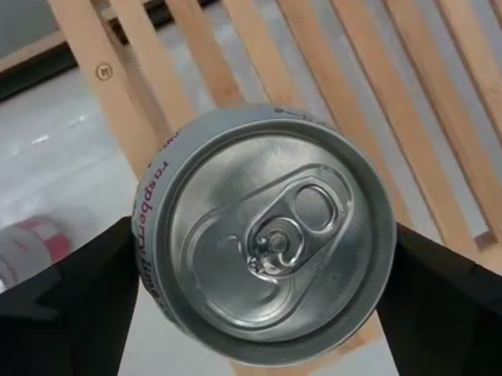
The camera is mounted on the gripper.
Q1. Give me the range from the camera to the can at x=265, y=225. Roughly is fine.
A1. approx. 8 centimeters

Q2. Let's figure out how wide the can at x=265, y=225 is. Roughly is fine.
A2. approx. 6 centimeters

